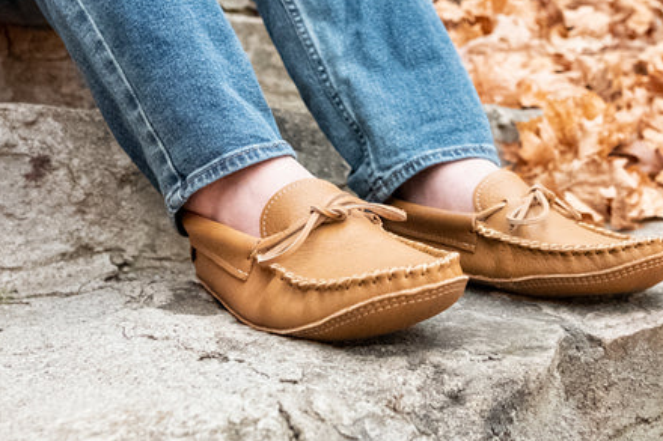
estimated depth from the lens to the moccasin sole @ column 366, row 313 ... 82.9cm
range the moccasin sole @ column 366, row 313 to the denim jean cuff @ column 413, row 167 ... 23.4cm
